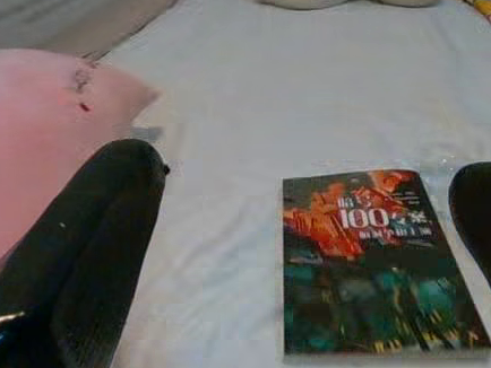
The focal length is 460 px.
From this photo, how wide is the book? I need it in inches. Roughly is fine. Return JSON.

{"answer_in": 6}

